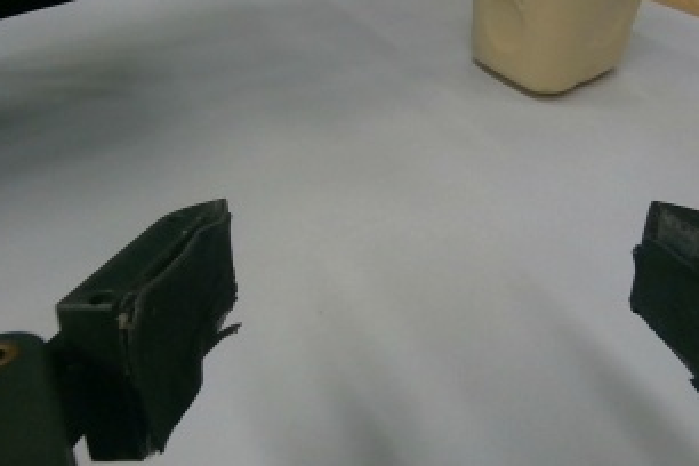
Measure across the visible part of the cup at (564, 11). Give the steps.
Real span ~ 9.6 cm
Endpoints: (473, 11), (636, 11)
Apparent span = 636 - 473 = 163 px
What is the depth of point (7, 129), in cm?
32.5
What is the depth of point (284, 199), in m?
0.26
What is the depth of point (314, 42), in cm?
38.9
